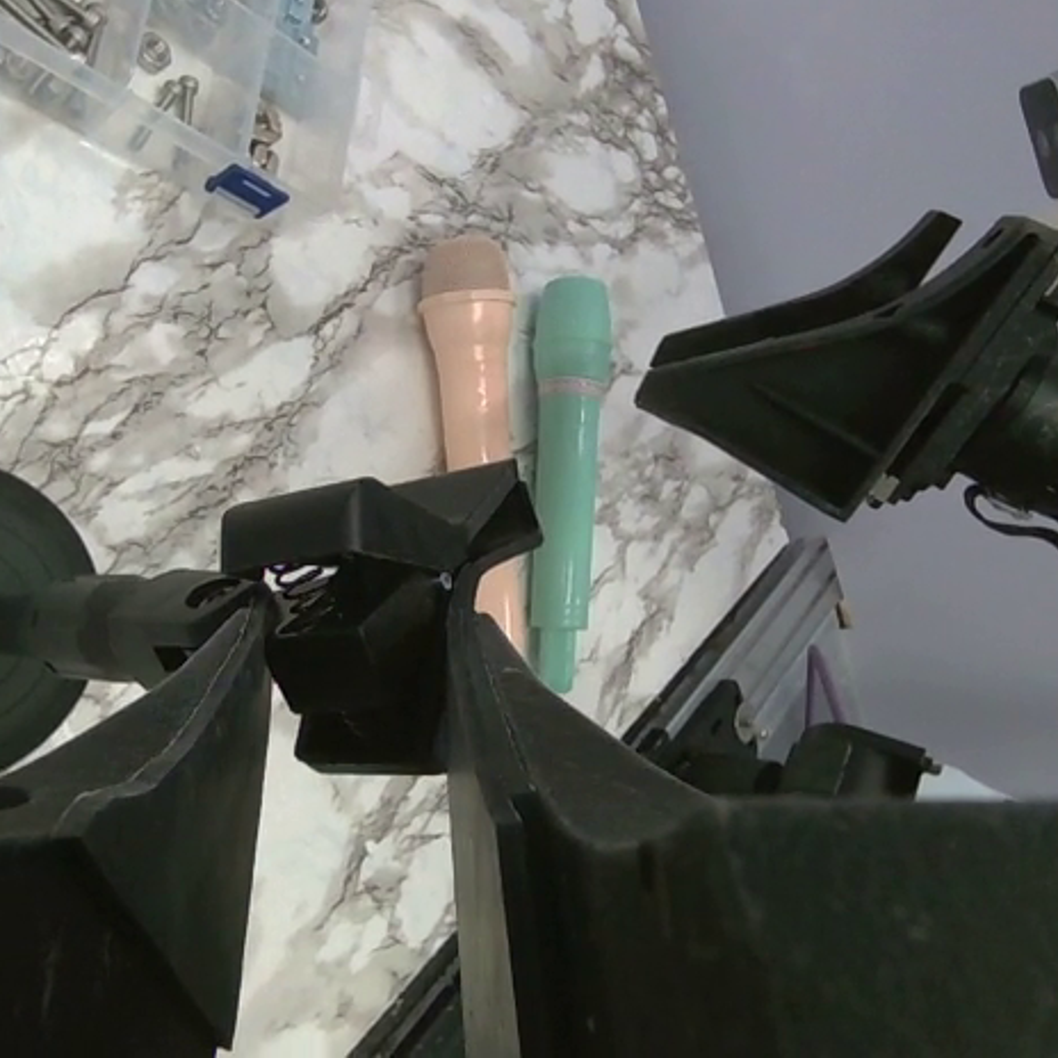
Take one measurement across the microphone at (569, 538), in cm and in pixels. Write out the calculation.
Actual span ~ 23.7 cm
Edges: (568, 689), (573, 277)
Span in the image = sqrt((573 - 568)**2 + (689 - 277)**2) = 412 px
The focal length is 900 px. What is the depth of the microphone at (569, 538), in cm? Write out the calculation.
Depth = focal length * actual span / span in the image = 900 * 23.7 / 412 = 51.8 cm
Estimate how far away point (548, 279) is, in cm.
54.8
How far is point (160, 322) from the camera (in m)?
0.365
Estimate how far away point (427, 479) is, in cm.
17.8
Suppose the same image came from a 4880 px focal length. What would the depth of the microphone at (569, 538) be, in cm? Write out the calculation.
Depth = focal length * actual span / span in the image = 4880 * 23.7 / 412 = 280.7 cm
